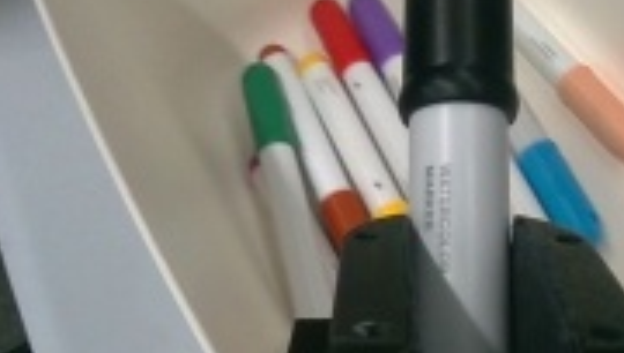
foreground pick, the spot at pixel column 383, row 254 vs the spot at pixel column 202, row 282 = the spot at pixel column 383, row 254
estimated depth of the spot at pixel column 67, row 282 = 34.2 centimetres
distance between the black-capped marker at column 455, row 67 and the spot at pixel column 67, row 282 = 27.9 centimetres
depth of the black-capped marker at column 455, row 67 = 10.2 centimetres
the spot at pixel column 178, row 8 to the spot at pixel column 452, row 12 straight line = 24.2 centimetres
